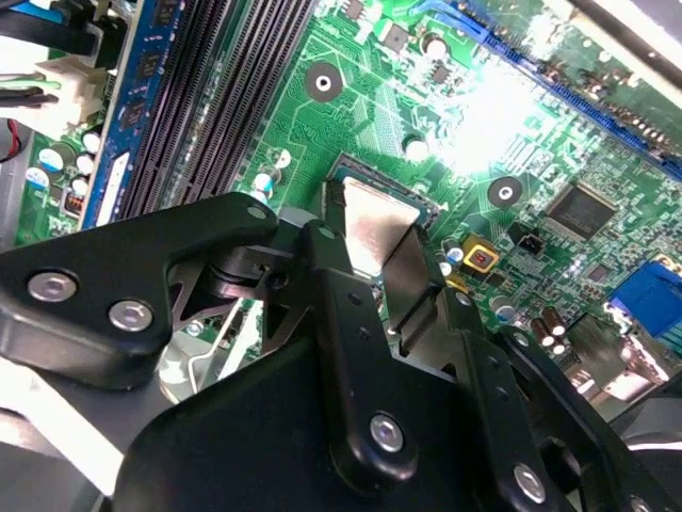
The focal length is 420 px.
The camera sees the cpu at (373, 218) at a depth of 6.1 in.
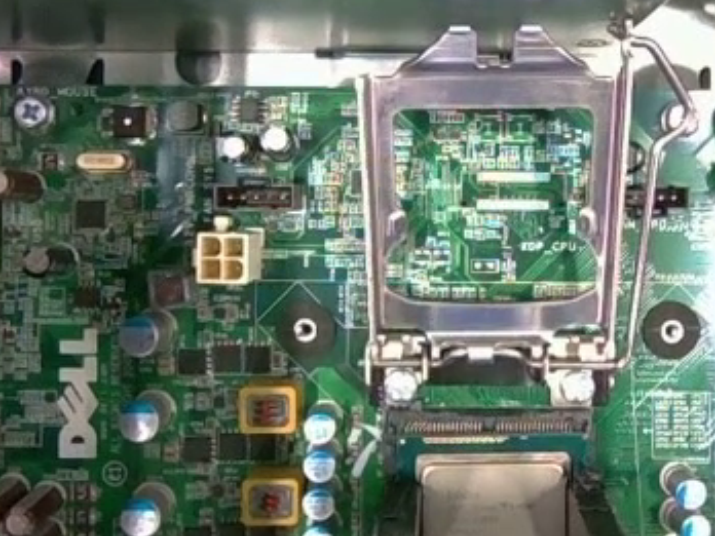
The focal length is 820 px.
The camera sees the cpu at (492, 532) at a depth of 6.4 in.
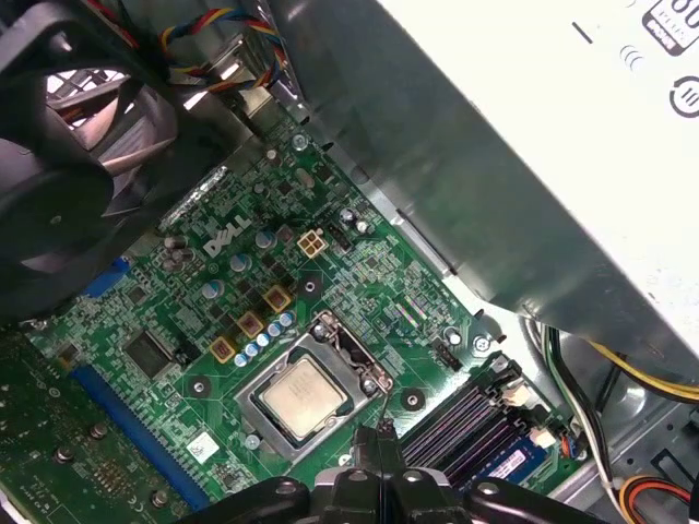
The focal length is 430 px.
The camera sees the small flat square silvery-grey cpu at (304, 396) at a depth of 8.2 in.
